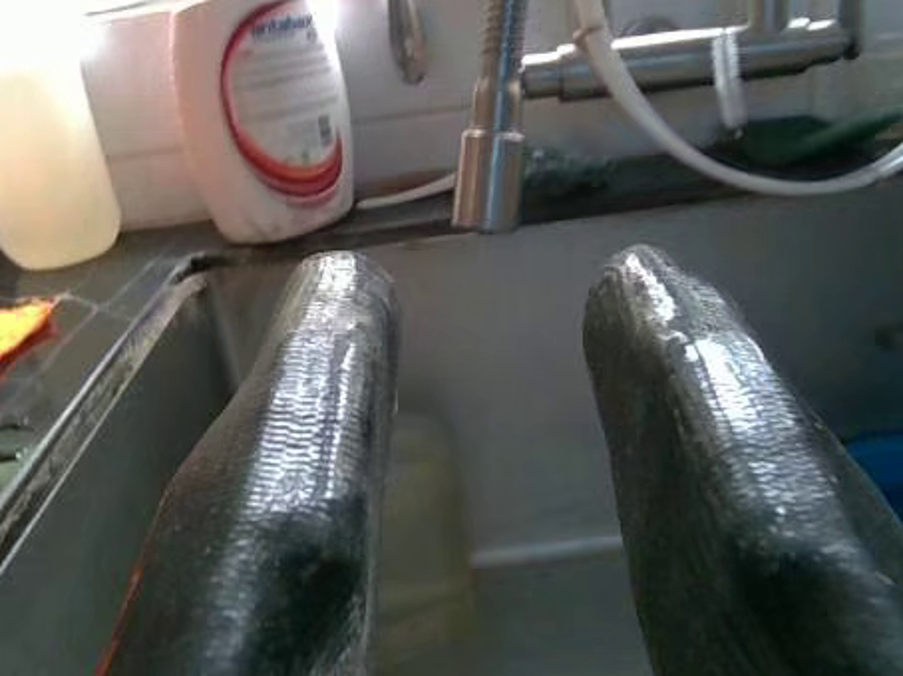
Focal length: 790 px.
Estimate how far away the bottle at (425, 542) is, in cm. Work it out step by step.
Actual size ≈ 13.7 cm
Edges: (423, 654), (429, 415)
Size in pixels = sqrt((429 - 423)^2 + (654 - 415)^2) = 239 px
Depth = focal length * actual size / size in pixels = 790 * 13.7 / 239 = 45.3 cm
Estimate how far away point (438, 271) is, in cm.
43.9
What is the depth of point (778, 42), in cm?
42.0
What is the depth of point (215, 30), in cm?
40.3
